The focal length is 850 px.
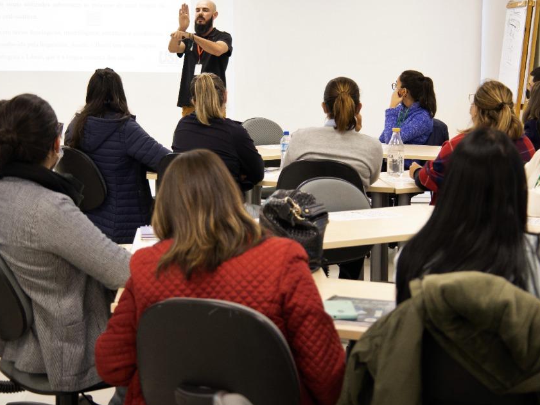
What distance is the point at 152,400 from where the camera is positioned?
6.77ft

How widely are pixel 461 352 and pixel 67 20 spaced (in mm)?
7356

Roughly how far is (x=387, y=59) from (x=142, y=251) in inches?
265

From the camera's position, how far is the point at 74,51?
837 cm

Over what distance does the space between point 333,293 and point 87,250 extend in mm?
767

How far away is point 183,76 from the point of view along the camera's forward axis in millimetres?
6931

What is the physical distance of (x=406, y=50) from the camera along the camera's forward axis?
28.0 ft

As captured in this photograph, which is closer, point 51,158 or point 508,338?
point 508,338

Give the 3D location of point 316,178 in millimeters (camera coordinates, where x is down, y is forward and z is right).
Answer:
(-109, 3911, 215)

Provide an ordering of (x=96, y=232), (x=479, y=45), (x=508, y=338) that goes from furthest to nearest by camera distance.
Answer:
(x=479, y=45), (x=96, y=232), (x=508, y=338)

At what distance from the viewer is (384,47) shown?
27.9ft

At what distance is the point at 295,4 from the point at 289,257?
21.8 ft

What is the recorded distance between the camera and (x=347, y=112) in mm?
4475

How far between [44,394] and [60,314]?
256mm

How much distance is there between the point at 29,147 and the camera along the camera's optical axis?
104 inches

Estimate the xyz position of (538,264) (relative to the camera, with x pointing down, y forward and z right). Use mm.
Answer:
(151, 2056, 649)

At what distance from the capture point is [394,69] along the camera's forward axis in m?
8.53

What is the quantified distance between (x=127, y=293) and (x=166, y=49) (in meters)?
6.50

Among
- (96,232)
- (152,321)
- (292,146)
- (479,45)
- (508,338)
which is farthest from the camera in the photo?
(479,45)

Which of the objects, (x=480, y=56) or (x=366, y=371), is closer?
(x=366, y=371)

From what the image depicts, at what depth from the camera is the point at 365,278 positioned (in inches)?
216

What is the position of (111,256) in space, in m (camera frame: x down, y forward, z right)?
(0.16, 2.61, -0.48)

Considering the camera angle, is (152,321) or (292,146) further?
(292,146)
